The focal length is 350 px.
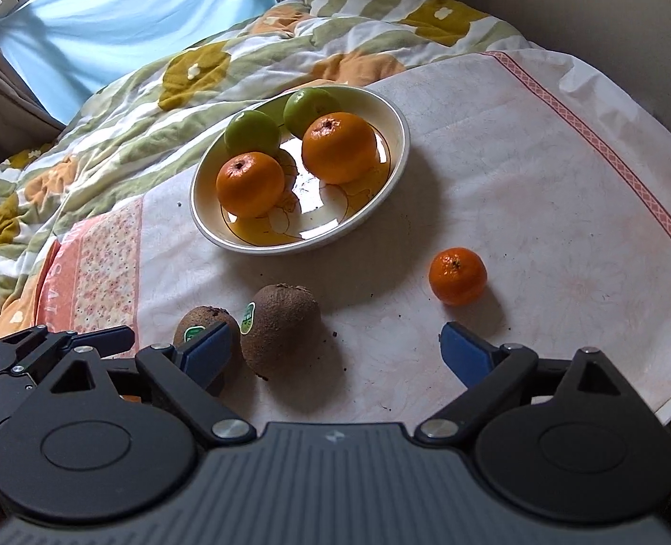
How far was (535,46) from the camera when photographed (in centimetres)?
54.0

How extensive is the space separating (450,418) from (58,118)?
190.2 cm

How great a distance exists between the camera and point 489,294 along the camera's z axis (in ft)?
0.735

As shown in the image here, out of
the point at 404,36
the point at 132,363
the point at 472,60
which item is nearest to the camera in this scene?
the point at 132,363

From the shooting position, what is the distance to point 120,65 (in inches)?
44.57

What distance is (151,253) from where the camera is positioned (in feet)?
1.078

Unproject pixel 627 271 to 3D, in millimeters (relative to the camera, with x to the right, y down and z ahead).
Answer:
(214, 5, 196)

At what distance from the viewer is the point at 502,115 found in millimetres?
293

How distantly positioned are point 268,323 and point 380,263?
0.094 metres

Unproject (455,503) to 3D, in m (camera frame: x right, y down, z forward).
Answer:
(0.017, 0.034, 0.041)

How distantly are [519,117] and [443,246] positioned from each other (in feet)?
0.552

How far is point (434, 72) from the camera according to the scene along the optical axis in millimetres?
348

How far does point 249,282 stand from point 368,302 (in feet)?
0.323

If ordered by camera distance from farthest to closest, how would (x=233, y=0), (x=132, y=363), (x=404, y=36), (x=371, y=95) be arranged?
(x=233, y=0) > (x=404, y=36) > (x=371, y=95) > (x=132, y=363)

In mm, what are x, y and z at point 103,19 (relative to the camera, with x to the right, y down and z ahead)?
(-969, -1020, 944)

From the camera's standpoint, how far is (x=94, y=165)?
81.7cm

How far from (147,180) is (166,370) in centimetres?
79.3

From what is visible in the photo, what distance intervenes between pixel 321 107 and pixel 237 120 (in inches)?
3.13

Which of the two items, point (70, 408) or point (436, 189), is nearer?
point (70, 408)

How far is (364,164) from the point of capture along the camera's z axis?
26.7 centimetres

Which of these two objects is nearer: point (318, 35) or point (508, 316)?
point (508, 316)

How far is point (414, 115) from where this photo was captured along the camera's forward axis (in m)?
0.321

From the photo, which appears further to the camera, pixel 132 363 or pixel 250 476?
pixel 132 363
